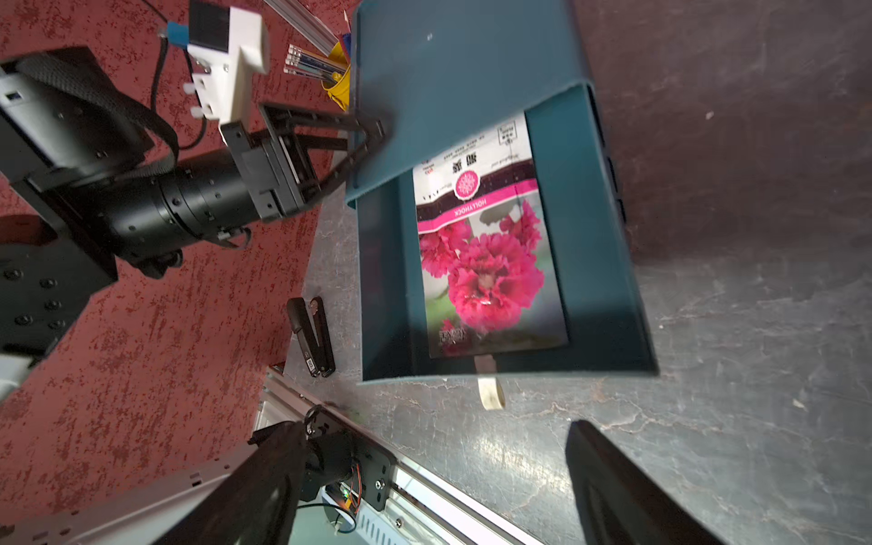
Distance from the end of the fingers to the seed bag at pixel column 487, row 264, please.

roughly 15.9 centimetres

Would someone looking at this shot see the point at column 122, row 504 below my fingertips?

yes

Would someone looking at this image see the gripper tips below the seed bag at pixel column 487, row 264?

yes

